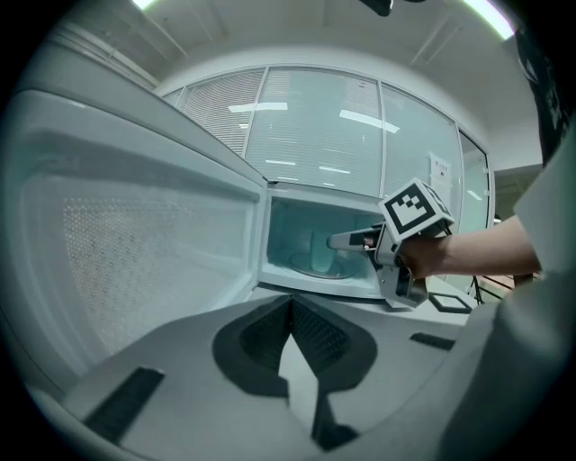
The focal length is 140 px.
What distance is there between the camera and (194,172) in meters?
0.09

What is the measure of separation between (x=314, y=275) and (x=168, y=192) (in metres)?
0.32

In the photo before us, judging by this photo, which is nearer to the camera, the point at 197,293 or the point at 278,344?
the point at 278,344

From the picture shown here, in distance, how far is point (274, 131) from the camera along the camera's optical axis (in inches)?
36.51

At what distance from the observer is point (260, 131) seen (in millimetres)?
937

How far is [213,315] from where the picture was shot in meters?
0.07

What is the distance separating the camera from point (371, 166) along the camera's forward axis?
2.891 feet

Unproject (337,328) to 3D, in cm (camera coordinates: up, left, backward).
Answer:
(-5.3, -2.6, -6.1)

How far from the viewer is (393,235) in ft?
0.47

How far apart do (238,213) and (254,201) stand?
4.9 cm

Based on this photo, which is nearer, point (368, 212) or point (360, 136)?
point (368, 212)

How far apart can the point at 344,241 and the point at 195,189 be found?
0.22 meters

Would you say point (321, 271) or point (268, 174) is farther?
point (268, 174)

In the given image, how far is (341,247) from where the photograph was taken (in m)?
0.22

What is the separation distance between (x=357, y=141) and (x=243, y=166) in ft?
3.58

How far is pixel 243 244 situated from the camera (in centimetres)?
23.3

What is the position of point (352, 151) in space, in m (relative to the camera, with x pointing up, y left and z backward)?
(0.588, -0.473, -0.884)

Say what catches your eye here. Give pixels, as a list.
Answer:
- open door (135, 242)
